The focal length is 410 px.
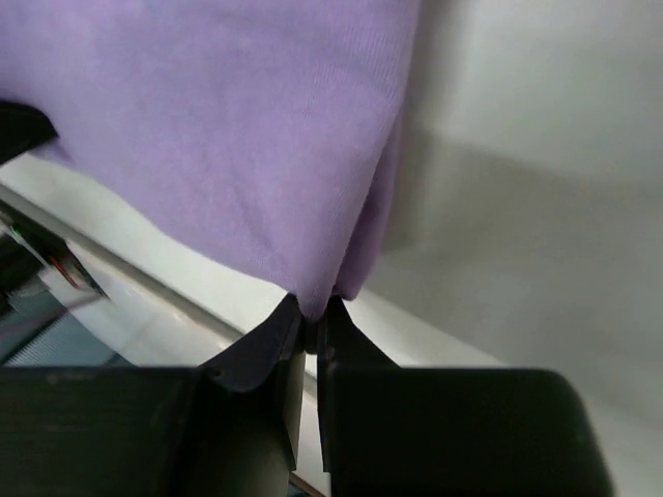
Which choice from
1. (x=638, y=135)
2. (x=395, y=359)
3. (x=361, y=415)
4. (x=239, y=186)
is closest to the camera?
(x=361, y=415)

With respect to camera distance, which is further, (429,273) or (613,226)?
(429,273)

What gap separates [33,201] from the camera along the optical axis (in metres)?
0.408

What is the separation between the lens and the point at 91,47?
14.8cm

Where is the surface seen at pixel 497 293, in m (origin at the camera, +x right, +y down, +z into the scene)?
(0.051, 0.012, 0.124)

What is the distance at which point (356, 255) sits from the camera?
0.135 m

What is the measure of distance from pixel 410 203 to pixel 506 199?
28mm

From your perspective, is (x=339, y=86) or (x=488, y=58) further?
(x=339, y=86)

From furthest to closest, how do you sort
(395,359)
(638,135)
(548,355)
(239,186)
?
(395,359), (239,186), (548,355), (638,135)

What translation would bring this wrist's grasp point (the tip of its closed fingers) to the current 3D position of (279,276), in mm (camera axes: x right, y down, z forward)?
(-15, -7, 18)

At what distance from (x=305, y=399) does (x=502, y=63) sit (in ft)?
0.927

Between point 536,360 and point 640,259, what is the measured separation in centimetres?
5.8

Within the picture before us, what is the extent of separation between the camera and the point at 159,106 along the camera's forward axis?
14.9 centimetres

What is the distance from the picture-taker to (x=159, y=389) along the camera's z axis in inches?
1.30

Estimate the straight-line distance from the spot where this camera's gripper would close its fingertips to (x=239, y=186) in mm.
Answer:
50

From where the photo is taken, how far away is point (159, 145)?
0.548 ft

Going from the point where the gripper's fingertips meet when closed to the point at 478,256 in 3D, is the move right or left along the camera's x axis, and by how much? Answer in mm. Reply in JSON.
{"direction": "right", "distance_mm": 49}

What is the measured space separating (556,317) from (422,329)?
5.5 centimetres

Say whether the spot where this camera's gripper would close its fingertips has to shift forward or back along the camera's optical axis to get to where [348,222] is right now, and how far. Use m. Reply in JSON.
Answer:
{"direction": "back", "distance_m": 0.032}

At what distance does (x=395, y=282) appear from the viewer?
0.150m

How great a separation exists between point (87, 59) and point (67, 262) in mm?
392

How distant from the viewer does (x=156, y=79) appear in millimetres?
140

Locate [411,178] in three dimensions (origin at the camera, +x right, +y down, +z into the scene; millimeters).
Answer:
(22, -21, 112)

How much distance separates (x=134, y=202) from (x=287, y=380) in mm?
172

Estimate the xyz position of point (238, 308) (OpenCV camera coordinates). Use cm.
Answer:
(-6.3, 3.6, 27.4)

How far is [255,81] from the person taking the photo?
11.5cm

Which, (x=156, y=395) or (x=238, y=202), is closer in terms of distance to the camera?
(x=156, y=395)
